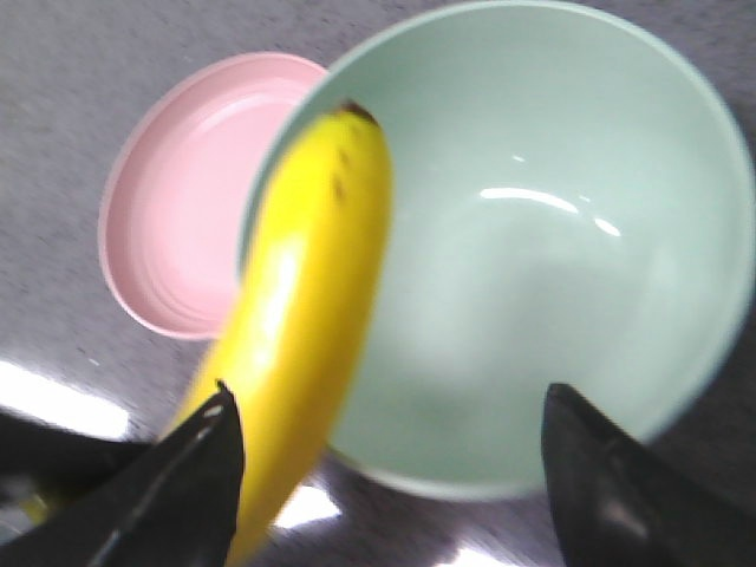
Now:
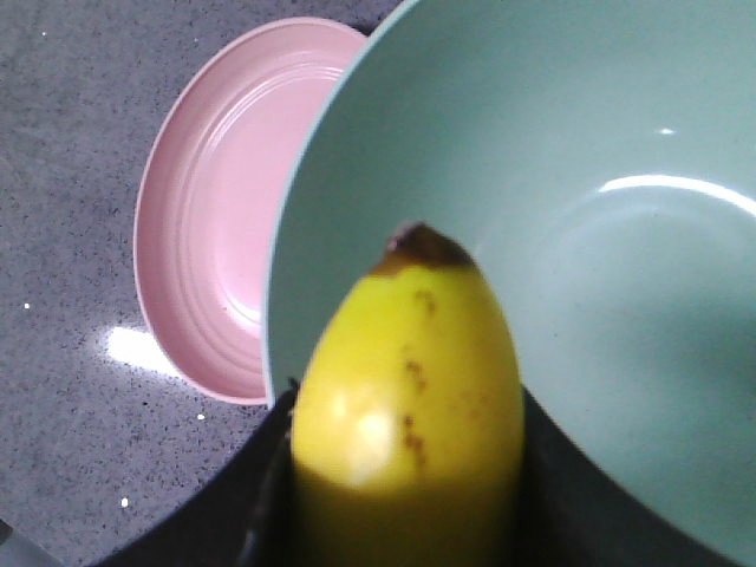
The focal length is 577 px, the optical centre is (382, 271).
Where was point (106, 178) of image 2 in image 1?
[82, 159]
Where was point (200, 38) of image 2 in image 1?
[191, 59]
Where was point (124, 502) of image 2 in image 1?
hidden
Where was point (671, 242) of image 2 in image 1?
[520, 234]
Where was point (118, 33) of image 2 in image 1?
[116, 44]
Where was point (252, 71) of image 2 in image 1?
[234, 87]
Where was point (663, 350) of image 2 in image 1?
[507, 304]
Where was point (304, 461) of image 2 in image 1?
moved
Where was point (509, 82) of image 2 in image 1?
[426, 108]
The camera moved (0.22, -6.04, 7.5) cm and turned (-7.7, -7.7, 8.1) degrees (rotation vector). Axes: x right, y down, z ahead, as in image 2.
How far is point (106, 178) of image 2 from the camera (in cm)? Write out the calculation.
Match in image 1: (82, 159)
Lens distortion: small
Corrected for the turn = (82, 159) rotated by (7.7, 7.7, -8.1) degrees = (150, 123)
Disparity in y = 123 - 178 = -55 px
Pixels from centre = 123 - 271 = -148 px
Depth = (focal length * move down - pixels from centre * move ahead) / disparity = (577 * (-6.04) - (-148) * 7.5) / (-55) = (-3485.08 - (-1110)) / (-55) = -2375.08 / (-55) = 43.2 cm
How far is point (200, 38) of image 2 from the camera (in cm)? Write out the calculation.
Match in image 1: (191, 59)
Lens distortion: small
Corrected for the turn = (191, 59) rotated by (7.7, 7.7, -8.1) degrees = (232, 1)
Disparity in y = 1 - 38 = -37 px
Pixels from centre = 1 - 271 = -270 px
Depth = (focal length * move down - pixels from centre * move ahead) / disparity = (577 * (-6.04) - (-270) * 7.5) / (-37) = (-3485.08 - (-2025)) / (-37) = -1460.08 / (-37) = 39.5 cm
